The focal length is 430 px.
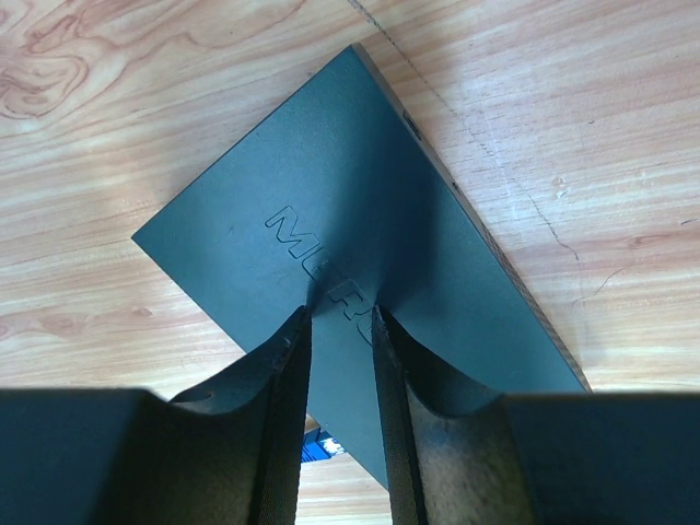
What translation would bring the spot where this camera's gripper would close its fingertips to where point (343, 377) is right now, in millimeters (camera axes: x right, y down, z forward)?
(1, 25, 16)

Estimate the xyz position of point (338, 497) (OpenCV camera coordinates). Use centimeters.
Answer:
(-0.4, 13.7, 24.3)

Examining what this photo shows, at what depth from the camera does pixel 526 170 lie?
0.472ft

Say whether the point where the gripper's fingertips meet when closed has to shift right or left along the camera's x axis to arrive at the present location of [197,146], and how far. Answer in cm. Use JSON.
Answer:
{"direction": "left", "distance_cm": 5.4}

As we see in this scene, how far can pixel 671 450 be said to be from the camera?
31mm

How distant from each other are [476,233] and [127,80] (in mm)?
131

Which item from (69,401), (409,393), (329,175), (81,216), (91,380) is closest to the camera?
(69,401)

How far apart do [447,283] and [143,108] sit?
0.124 meters

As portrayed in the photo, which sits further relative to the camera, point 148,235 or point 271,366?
point 148,235

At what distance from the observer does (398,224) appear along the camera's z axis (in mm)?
133

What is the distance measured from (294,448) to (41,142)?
0.155 meters

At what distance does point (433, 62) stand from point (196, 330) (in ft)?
0.497

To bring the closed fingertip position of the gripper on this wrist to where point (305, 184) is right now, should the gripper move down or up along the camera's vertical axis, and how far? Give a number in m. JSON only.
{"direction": "up", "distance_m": 0.044}

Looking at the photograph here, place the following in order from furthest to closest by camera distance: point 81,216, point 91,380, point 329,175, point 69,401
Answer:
point 91,380 → point 81,216 → point 329,175 → point 69,401

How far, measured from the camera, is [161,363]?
212 mm

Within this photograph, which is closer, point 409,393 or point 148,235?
point 409,393

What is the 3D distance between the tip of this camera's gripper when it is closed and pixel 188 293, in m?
0.058

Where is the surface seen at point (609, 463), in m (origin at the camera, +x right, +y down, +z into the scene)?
(0.020, 0.015, 0.031)

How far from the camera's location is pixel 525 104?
0.135 metres

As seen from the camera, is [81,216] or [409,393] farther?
[81,216]

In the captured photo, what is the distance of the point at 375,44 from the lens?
0.133 m

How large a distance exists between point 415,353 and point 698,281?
0.413 ft

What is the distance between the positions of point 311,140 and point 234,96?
42 millimetres

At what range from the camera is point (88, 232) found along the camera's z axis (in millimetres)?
181

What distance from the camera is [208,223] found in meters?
0.142

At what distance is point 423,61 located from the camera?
0.436ft

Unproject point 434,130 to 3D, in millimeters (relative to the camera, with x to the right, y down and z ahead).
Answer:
(30, -44, 142)
